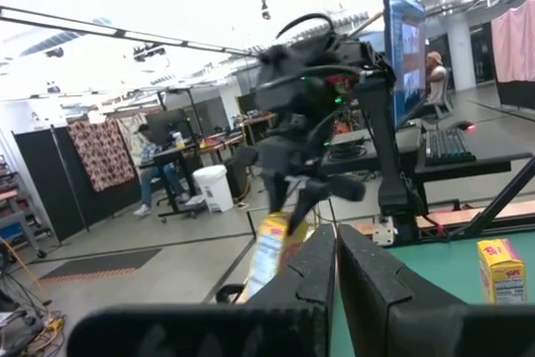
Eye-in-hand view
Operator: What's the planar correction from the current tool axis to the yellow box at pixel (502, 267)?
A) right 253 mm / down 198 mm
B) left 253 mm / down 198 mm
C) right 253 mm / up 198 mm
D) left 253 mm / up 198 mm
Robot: A) right 253 mm / down 198 mm
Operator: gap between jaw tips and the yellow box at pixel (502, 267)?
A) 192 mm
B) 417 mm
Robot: B) 417 mm
